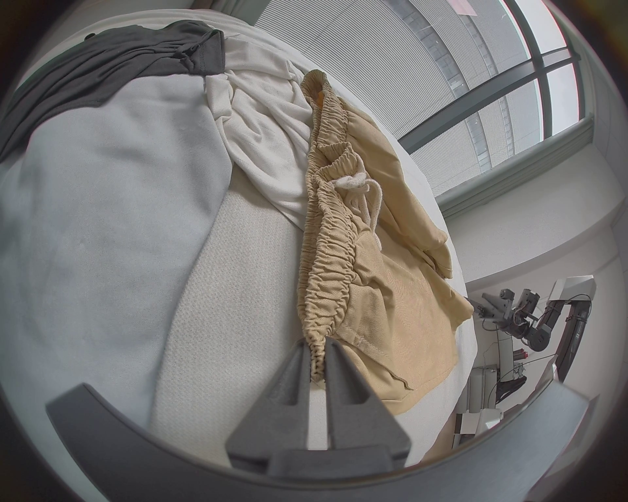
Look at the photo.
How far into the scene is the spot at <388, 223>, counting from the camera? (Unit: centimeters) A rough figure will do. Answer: 20 cm, roughly.
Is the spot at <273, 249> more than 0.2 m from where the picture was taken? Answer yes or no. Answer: No
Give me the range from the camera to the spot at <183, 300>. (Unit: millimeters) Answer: Estimated at 66 mm.
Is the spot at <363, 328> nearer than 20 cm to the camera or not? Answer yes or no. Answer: Yes
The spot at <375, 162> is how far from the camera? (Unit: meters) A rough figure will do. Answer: Somewhere near 0.15 m.
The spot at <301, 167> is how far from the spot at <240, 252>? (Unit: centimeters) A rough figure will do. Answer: Close to 9 cm.
